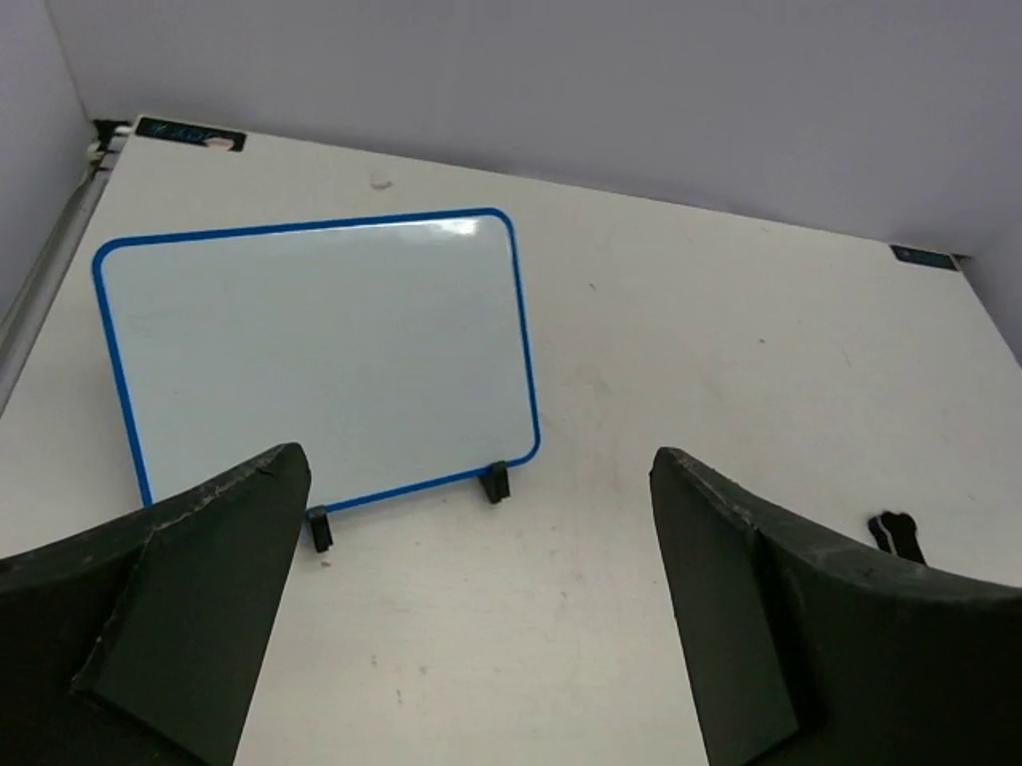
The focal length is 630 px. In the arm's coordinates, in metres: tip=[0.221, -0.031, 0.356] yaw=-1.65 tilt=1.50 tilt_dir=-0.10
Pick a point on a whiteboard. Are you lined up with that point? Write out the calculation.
Whiteboard: pixel (363, 342)
Spot straight below the gripper: (362, 699)
Gap right in the image ~ -0.036 m
Gap up in the image ~ 0.222 m
Image right, in the arm's axes = (cos(yaw), sin(yaw)) = (cos(-1.65), sin(-1.65)) = (-0.079, -0.997)
Image up, in the arm's axes = (-sin(yaw), cos(yaw)) = (0.997, -0.079)
Move = gap right * image right + gap up * image up = -0.036 * (-0.079, -0.997) + 0.222 * (0.997, -0.079) = (0.224, 0.018) m
Goal = tip + move = (0.221, -0.031) + (0.224, 0.018) = (0.445, -0.013) m
Distance to move = sqrt(0.224**2 + 0.018**2) = 0.225 m
Lined up (within 0.02 m)? 0.225 >= 0.02, so no
